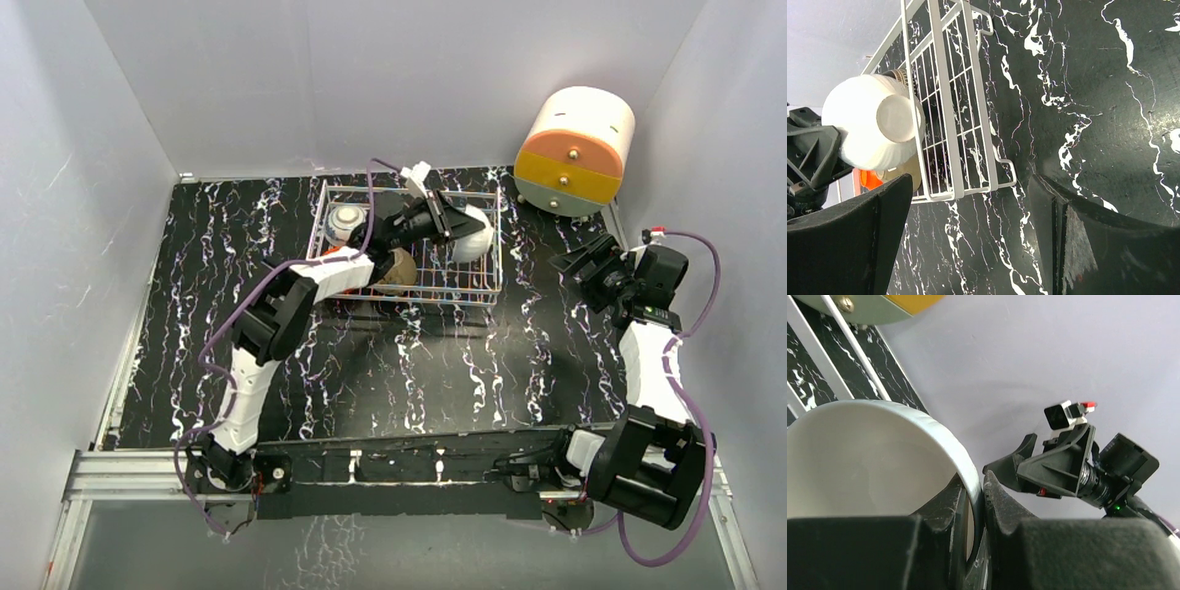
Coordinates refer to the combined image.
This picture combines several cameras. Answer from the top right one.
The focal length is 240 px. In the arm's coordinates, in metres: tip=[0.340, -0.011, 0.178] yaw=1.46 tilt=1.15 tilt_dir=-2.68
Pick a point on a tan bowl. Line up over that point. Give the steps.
Tan bowl: at (914, 168)
Spot straight below the gripper: (1090, 165)
Error right in the picture ≈ -0.294 m
Error up in the picture ≈ -0.021 m
Picture right, in the arm's axes = (cos(yaw), sin(yaw)) = (cos(1.46), sin(1.46)) = (0.111, 0.994)
Picture up, in the arm's axes = (-sin(yaw), cos(yaw)) = (-0.994, 0.111)
Move = error right * picture right + error up * picture up = -0.294 * (0.111, 0.994) + (-0.021) * (-0.994, 0.111) = (-0.012, -0.295) m
New position = tip + move = (0.340, -0.011) + (-0.012, -0.295) = (0.328, -0.306) m
Distance to move = sqrt((-0.012)^2 + (-0.295)^2) = 0.295 m
Lined up to begin with (within 0.02 m)? 0.295 >= 0.02, so no
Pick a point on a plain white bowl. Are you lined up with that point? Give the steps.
Plain white bowl: at (873, 126)
Spot straight below the gripper: (1090, 165)
Error right in the picture ≈ -0.147 m
Error up in the picture ≈ 0.040 m
Picture right, in the arm's axes = (cos(yaw), sin(yaw)) = (cos(1.46), sin(1.46)) = (0.111, 0.994)
Picture up, in the arm's axes = (-sin(yaw), cos(yaw)) = (-0.994, 0.111)
Move = error right * picture right + error up * picture up = -0.147 * (0.111, 0.994) + 0.040 * (-0.994, 0.111) = (-0.056, -0.142) m
New position = tip + move = (0.340, -0.011) + (-0.056, -0.142) = (0.284, -0.153) m
Distance to move = sqrt((-0.056)^2 + (-0.142)^2) = 0.153 m
Lined up (within 0.02 m)? 0.153 >= 0.02, so no
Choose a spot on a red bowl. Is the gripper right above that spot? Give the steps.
Red bowl: at (869, 179)
Spot straight below the gripper: (1090, 165)
Error right in the picture ≈ -0.410 m
Error up in the picture ≈ -0.049 m
Picture right, in the arm's axes = (cos(yaw), sin(yaw)) = (cos(1.46), sin(1.46)) = (0.111, 0.994)
Picture up, in the arm's axes = (-sin(yaw), cos(yaw)) = (-0.994, 0.111)
Move = error right * picture right + error up * picture up = -0.410 * (0.111, 0.994) + (-0.049) * (-0.994, 0.111) = (0.003, -0.413) m
New position = tip + move = (0.340, -0.011) + (0.003, -0.413) = (0.343, -0.424) m
Distance to move = sqrt(0.003^2 + (-0.413)^2) = 0.413 m
Lined up (within 0.02 m)? 0.413 >= 0.02, so no
